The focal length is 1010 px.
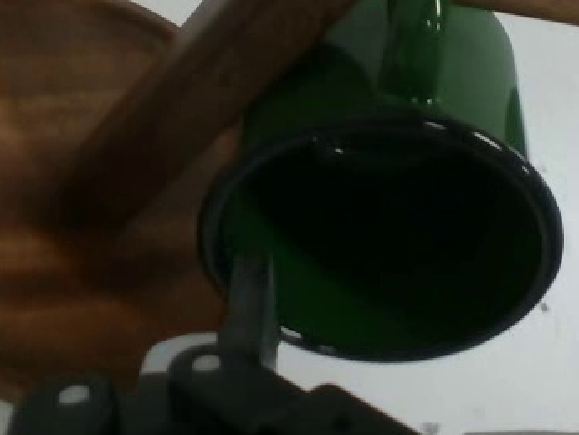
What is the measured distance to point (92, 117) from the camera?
0.337 metres

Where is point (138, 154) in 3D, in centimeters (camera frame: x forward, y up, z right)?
(29.1, 1.8, -4.3)

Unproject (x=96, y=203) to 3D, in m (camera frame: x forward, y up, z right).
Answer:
(0.313, 0.004, -0.059)

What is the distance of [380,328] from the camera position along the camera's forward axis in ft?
0.964

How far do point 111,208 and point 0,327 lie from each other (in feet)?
0.159

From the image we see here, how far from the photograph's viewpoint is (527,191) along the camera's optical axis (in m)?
0.240

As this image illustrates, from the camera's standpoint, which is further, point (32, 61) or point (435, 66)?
point (32, 61)

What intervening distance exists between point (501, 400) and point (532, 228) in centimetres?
18.1

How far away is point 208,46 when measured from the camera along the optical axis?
9.98 inches

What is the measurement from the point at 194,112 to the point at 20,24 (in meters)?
0.097

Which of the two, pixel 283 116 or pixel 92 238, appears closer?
pixel 283 116

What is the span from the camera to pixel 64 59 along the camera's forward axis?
1.116 feet

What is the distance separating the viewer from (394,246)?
31.0 centimetres

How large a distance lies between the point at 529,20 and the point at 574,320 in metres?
0.188

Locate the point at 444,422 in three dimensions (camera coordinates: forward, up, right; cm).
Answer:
(39.4, -7.9, 6.0)

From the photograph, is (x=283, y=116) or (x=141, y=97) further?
(x=141, y=97)

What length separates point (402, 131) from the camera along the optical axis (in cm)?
23.2

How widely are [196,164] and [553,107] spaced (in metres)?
0.261

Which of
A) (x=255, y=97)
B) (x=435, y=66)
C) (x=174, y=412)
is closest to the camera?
(x=174, y=412)

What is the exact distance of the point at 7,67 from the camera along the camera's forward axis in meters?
0.326

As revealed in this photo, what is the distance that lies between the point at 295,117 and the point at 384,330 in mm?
82

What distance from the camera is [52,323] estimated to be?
0.982ft

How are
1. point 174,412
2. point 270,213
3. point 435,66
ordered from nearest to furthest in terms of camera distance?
1. point 174,412
2. point 435,66
3. point 270,213
